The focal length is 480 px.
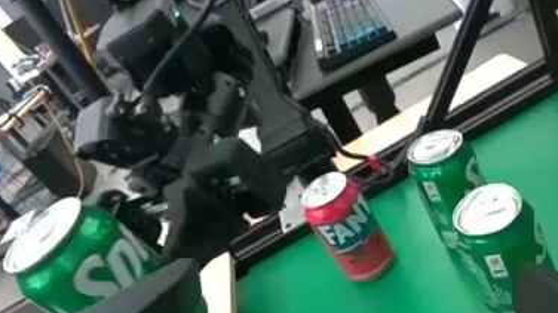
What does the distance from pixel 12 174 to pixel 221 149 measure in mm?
4937

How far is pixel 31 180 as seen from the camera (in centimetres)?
466.5

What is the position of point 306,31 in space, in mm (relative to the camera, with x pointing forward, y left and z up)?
(1207, -70, 304)

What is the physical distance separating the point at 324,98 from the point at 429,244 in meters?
0.471

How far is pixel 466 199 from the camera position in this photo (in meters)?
0.381

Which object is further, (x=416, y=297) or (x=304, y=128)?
(x=304, y=128)

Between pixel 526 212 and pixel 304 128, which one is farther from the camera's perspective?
pixel 304 128

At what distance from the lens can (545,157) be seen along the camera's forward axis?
0.543 m

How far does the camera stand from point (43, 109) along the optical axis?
15.648ft

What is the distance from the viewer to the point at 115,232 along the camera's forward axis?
0.955 ft

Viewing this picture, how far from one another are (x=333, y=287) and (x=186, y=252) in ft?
0.976

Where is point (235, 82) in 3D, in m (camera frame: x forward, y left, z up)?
(0.417, 0.036, 0.062)

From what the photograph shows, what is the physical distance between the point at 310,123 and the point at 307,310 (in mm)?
232

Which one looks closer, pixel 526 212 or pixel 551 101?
pixel 526 212

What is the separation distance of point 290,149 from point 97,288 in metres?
0.366

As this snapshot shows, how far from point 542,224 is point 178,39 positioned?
390 millimetres

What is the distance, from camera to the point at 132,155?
349mm

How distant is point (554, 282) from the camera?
0.281 feet

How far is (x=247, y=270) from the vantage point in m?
0.689

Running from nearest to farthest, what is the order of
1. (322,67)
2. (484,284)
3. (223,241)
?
(223,241) → (484,284) → (322,67)

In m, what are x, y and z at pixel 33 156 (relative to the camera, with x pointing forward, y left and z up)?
(4.101, 2.008, -0.009)

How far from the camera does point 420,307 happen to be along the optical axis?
1.541 feet

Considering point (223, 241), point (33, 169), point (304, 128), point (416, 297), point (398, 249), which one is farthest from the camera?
point (33, 169)
